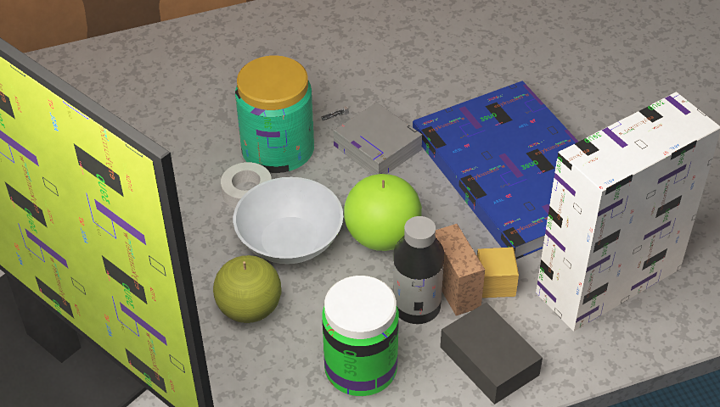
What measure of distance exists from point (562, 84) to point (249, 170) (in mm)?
410

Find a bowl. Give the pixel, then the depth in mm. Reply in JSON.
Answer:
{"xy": [288, 220], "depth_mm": 1335}

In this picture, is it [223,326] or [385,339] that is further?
[223,326]

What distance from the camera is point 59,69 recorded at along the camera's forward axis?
151.6cm

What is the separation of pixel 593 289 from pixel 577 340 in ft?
0.203

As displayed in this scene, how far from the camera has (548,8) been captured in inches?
62.76

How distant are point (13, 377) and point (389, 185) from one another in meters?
0.425

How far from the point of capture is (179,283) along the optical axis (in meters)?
0.850

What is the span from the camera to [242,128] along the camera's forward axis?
1.357m

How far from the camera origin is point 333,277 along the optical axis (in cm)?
128.4

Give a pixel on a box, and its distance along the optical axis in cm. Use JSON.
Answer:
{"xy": [624, 209], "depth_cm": 112.6}

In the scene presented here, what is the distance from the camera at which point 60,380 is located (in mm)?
1185

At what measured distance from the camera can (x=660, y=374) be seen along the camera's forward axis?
119.8cm

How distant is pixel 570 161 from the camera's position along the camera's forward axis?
1.105 meters

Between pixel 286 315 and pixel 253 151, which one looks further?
pixel 253 151

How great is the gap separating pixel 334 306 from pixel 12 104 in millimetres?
377

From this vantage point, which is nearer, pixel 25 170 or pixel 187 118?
pixel 25 170

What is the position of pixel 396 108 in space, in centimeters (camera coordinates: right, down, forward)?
(4.5, -11.6, 146.4)

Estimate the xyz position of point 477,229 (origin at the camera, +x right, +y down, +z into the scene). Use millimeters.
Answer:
(129, 28, 1329)
